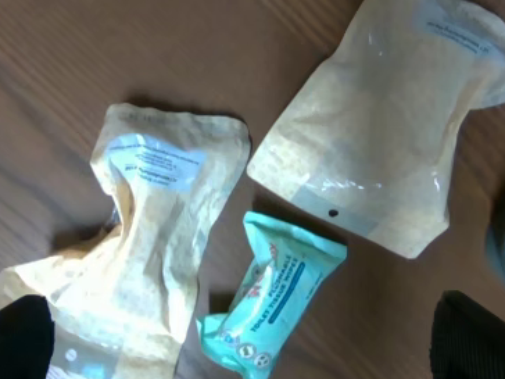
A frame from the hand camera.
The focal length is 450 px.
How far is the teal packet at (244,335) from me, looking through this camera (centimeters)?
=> 32.4
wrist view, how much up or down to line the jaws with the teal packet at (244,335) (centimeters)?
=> down by 18.3
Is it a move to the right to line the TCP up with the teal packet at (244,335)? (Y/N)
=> Y
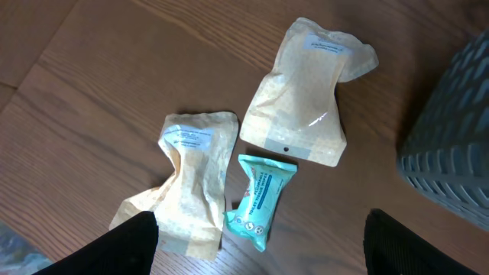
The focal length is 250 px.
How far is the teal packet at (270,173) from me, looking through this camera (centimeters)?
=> 35.0
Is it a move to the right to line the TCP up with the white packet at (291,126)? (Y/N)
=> Y
